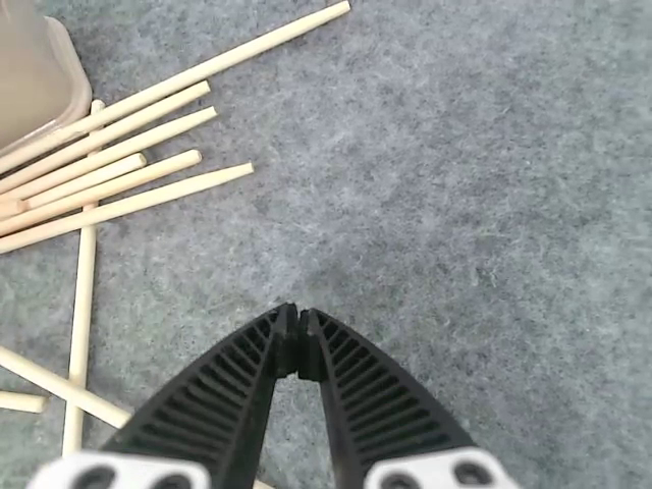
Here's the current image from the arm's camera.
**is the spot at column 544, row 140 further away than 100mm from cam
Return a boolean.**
true

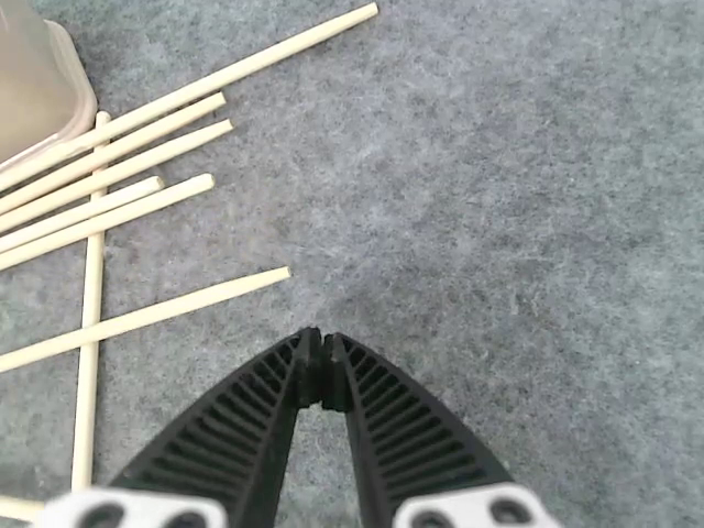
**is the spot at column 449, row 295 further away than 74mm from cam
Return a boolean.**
true

